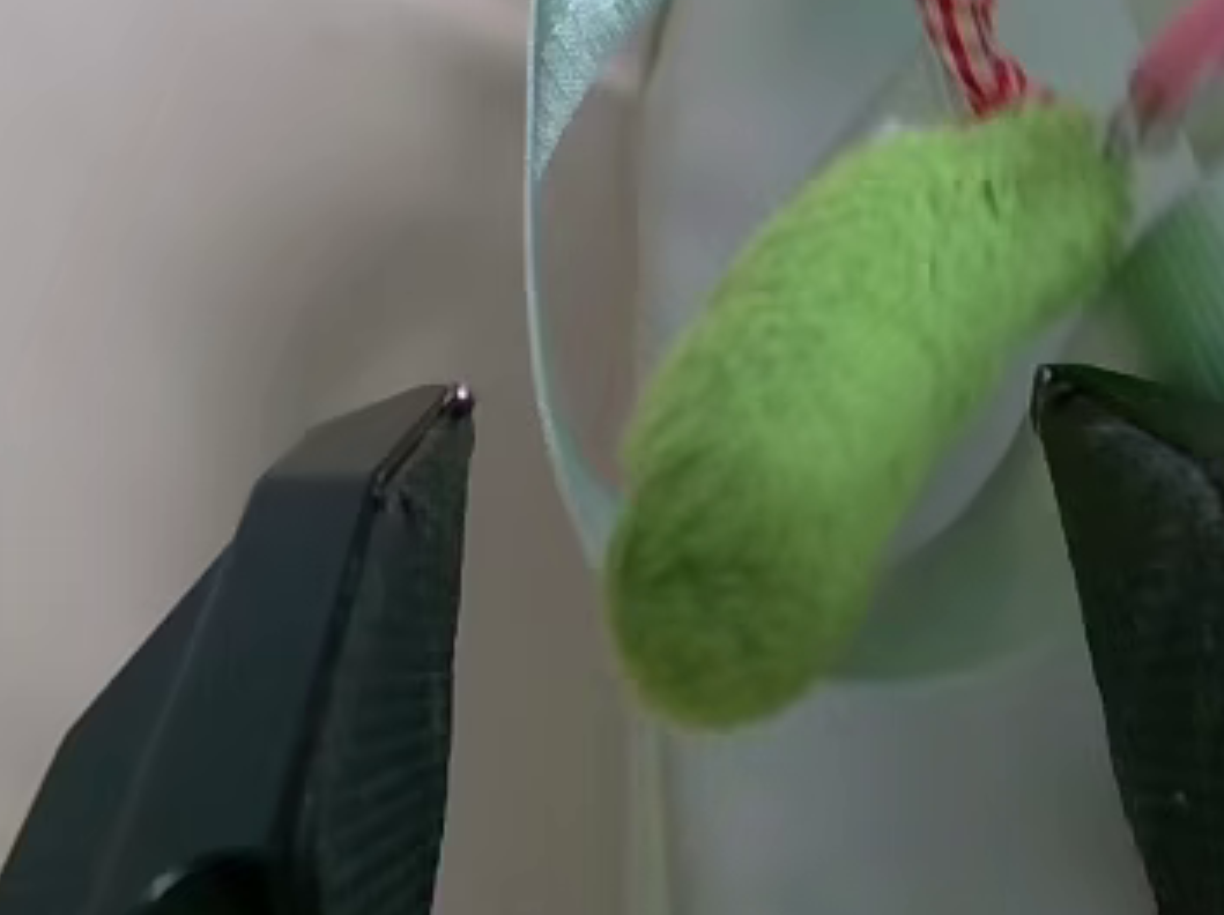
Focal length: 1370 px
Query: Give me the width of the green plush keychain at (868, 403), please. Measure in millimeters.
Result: 19 mm
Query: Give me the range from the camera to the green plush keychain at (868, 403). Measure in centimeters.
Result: 8.2 cm
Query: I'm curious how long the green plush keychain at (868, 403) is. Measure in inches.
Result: 1.9 in
